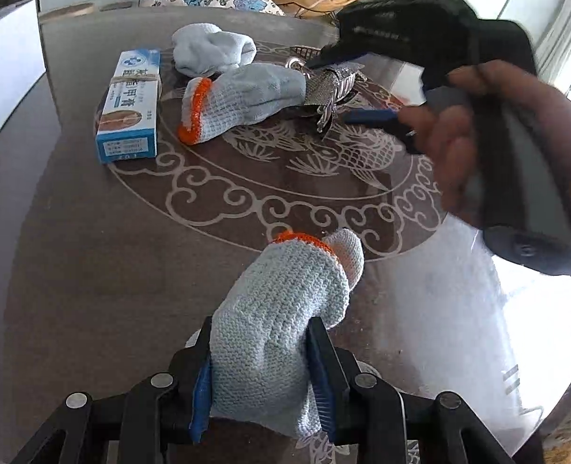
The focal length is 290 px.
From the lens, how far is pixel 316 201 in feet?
0.654

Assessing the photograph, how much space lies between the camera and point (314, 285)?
0.106m

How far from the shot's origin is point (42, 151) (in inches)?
6.25

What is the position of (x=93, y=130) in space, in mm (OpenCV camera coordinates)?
(-148, -83, 182)

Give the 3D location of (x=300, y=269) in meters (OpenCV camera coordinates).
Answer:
(0.006, 0.014, 0.108)

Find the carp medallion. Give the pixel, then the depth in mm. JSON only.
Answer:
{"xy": [314, 161], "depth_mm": 222}

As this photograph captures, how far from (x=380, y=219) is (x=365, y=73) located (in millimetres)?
284

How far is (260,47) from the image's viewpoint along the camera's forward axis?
32.9 cm

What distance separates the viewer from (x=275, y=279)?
0.106 meters

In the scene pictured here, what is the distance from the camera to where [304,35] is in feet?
1.346

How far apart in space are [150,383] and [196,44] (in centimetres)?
27.3

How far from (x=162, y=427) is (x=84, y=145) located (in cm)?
20.2

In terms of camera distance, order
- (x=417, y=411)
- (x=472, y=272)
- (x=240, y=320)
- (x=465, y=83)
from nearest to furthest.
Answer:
(x=417, y=411)
(x=240, y=320)
(x=465, y=83)
(x=472, y=272)

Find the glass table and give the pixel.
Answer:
[102,278]

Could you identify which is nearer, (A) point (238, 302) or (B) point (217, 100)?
(A) point (238, 302)

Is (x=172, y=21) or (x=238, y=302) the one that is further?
(x=172, y=21)

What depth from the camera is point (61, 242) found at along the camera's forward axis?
131mm

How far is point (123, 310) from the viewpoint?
0.125 m

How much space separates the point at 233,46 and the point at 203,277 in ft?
0.677
